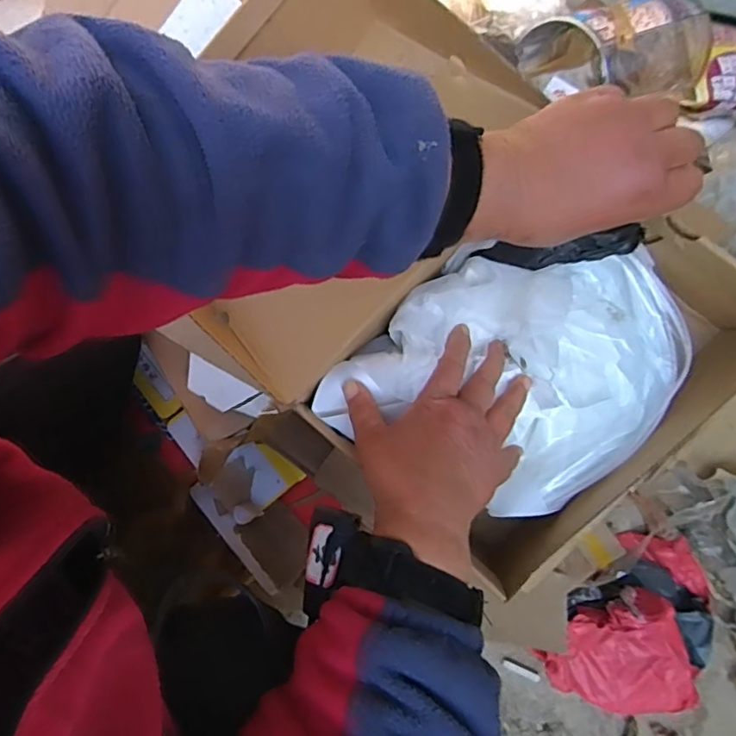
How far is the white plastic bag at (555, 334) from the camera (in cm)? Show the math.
Endpoints: (318, 383), (685, 381)
Actual span ≈ 28.1 cm
Apparent span = sqrt((685 - 318)^2 + (383 - 381)^2) = 367 px
Focal length ≈ 570 px
Distance from the camera = focal length * actual span / apparent span = 570 * 28.1 / 367 = 43.6 cm
